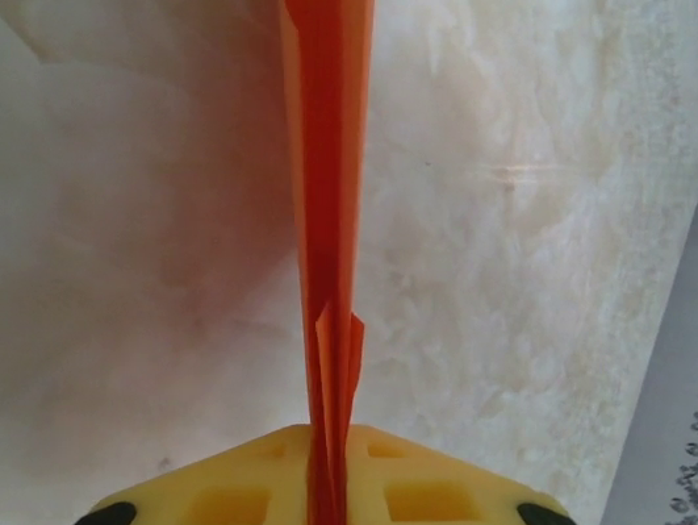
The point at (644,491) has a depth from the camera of 22.3 inches.
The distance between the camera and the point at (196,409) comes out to 5.5 inches.
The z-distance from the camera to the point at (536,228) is 11.4 inches.
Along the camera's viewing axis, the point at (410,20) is 7.0 inches out.
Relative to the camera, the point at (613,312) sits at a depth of 17.2 inches.
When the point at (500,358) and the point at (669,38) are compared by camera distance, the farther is the point at (669,38).
